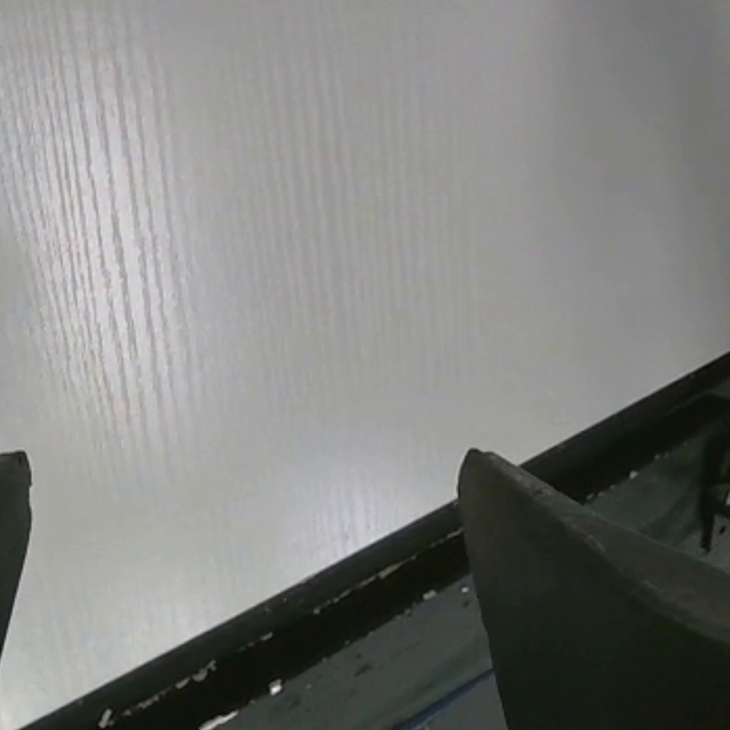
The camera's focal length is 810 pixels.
<question>The rail at (415, 584) is on the left or the right of the end effector? Reply in plain English.</question>
<answer>Right, that's it.</answer>
<question>How far is it, along the gripper's heading, from the fingertips to the rail at (415, 584) (cm)? Reply in plain English.</question>
<answer>5.7 centimetres forward.</answer>
